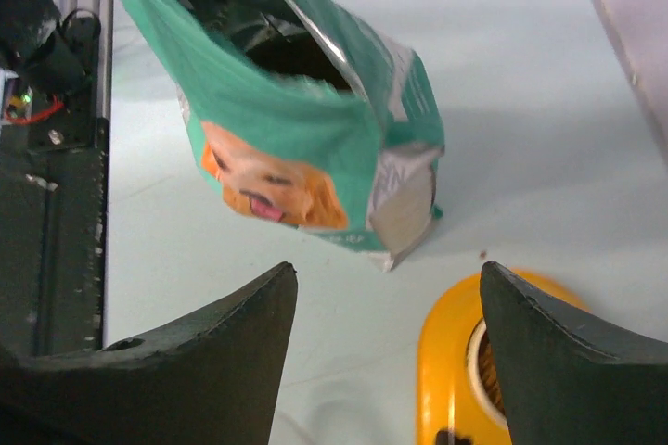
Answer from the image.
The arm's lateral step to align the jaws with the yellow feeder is 2.7 in to the right.
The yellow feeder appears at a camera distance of 15.1 in.
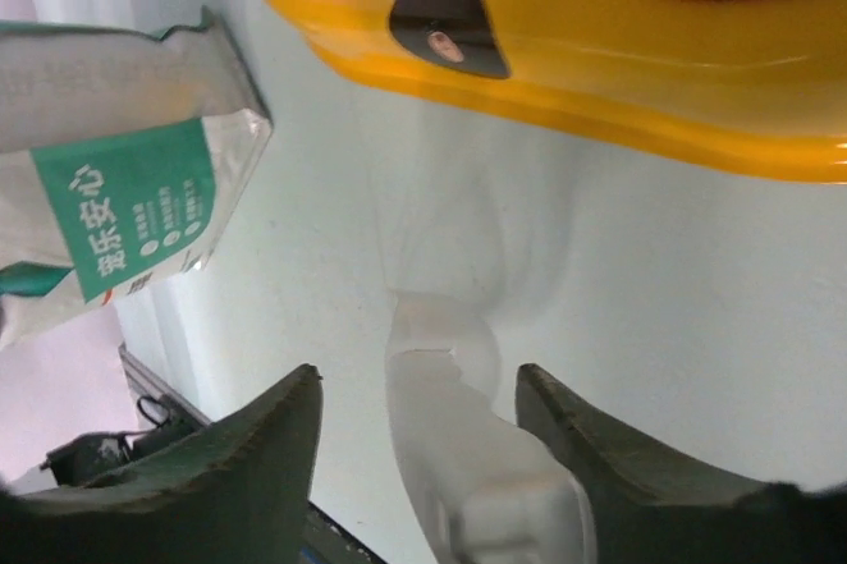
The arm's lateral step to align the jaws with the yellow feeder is 3.4 in to the right.
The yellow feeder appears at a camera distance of 4.9 in.
